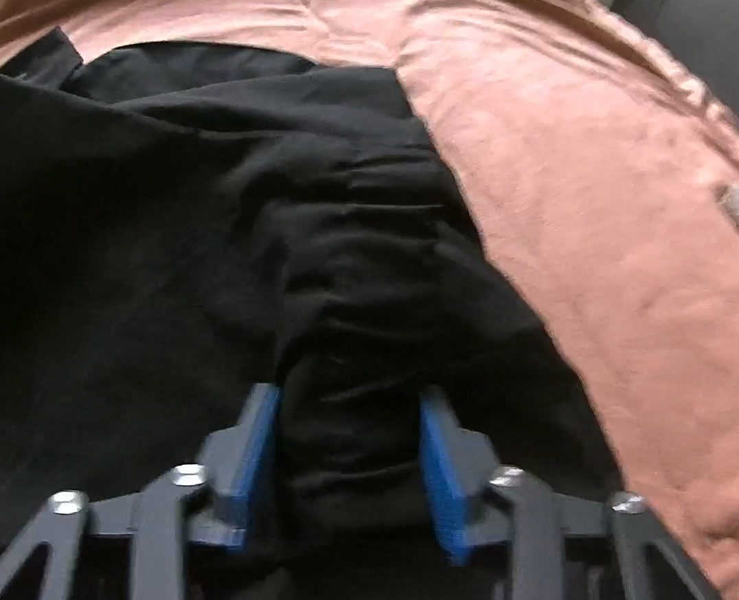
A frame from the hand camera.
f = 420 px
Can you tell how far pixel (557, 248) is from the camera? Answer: Approx. 0.194 m
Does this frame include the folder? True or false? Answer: False
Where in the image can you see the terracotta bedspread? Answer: (580, 139)
